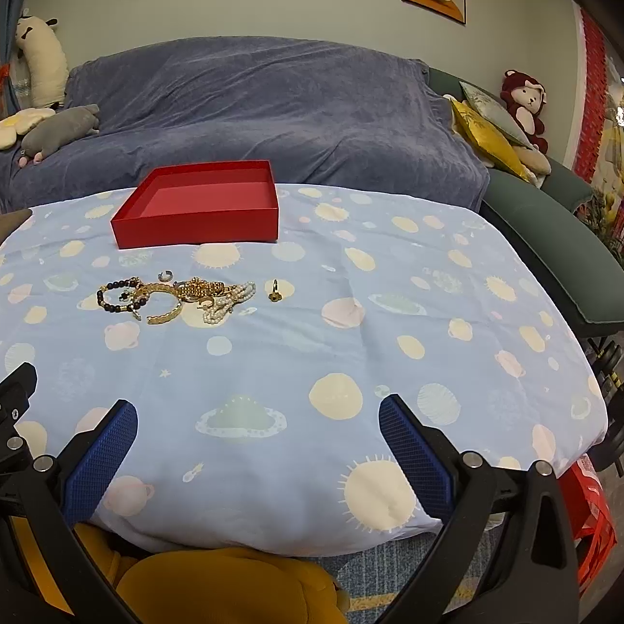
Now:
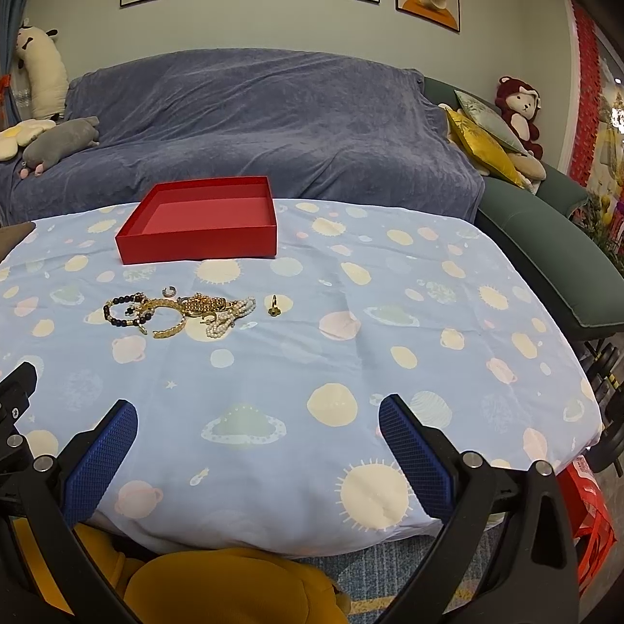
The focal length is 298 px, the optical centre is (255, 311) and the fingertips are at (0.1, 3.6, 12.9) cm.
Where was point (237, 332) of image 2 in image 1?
[235, 318]
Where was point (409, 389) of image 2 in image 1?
[415, 382]
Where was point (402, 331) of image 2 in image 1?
[408, 320]
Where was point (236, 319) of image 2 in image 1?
[235, 304]
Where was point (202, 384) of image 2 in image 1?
[198, 373]
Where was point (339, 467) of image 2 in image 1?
[342, 463]
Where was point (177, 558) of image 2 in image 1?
[170, 558]
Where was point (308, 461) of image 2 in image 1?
[309, 456]
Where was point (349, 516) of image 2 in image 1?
[353, 516]
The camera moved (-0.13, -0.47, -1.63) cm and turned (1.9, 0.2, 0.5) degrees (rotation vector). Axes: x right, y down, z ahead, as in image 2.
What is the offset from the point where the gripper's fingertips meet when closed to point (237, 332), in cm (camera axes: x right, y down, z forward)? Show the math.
Match in image 1: (235, 318)
Lens distortion: small
Corrected for the turn = (235, 318) rotated by (-1.9, -0.2, -0.5) degrees = (234, 328)
Disparity in y = 328 - 332 = -4 px, too small to triangulate
Estimated depth ~ 33.0 cm
Right of the camera = (x - centre x) * depth / focal length = (237 - 255) * 33.0 / 298 = -2.0 cm
Down from the camera = (y - centre y) * depth / focal length = (332 - 311) * 33.0 / 298 = 2.3 cm
From the fingertips = (right, down, depth) - fingertips = (-2.0, 2.3, 33.0) - (0.1, 3.6, 12.9) = (-2.1, -1.3, 20.1) cm
Between the fingers? no
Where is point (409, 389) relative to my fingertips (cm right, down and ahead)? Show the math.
Match in image 1: (415, 382)
Lens distortion: too large to triangulate
Estimated depth ~ 26.6 cm
Right of the camera ~ 15.6 cm
Down from the camera ~ 7.9 cm
From the fingertips = (right, down, depth) - fingertips = (15.6, 7.9, 26.6) - (0.1, 3.6, 12.9) = (15.5, 4.3, 13.7) cm
Between the fingers? no
